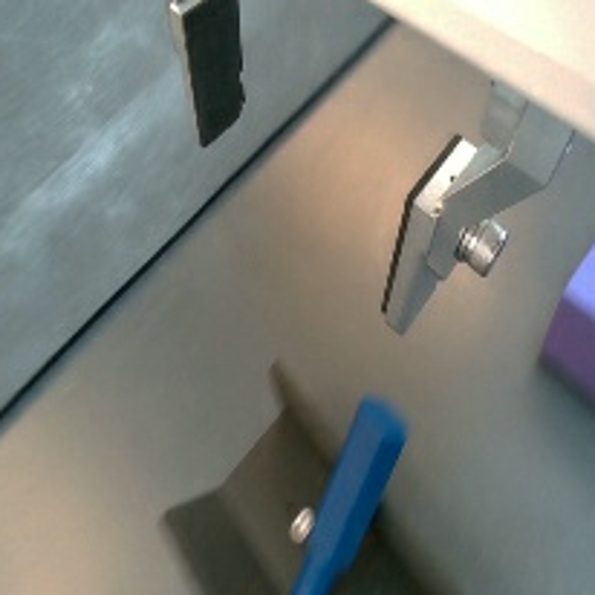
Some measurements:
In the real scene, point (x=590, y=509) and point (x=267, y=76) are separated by 31.4 cm, point to point.
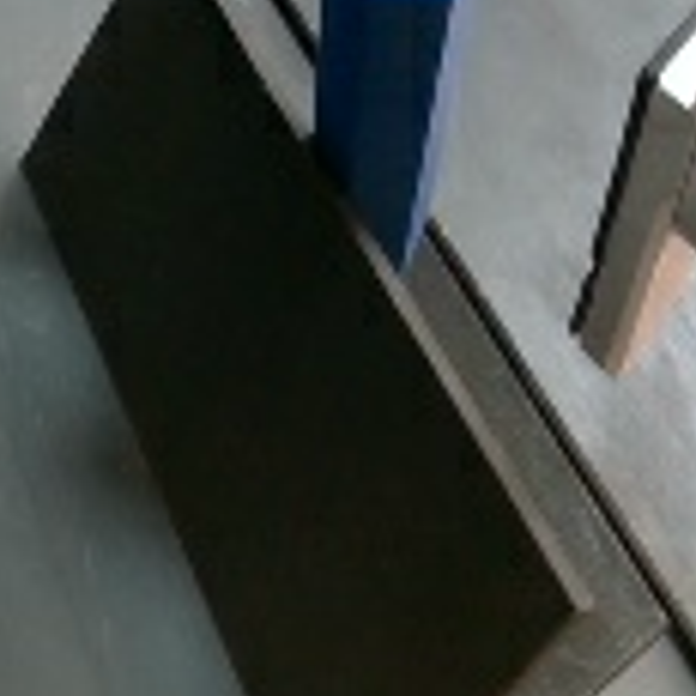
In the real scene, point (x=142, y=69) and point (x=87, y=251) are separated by 2.7 cm, point to point.
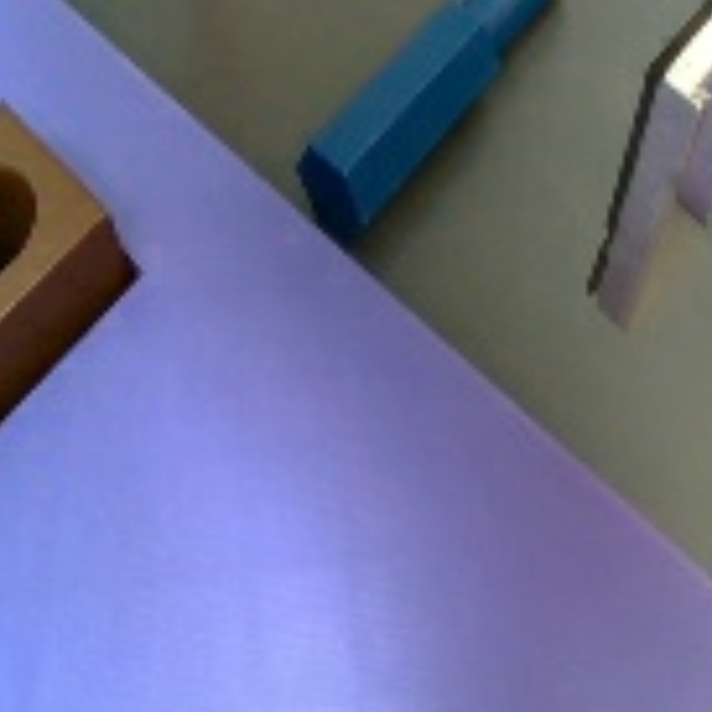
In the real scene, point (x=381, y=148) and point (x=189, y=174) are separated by 6.2 cm, point to point.
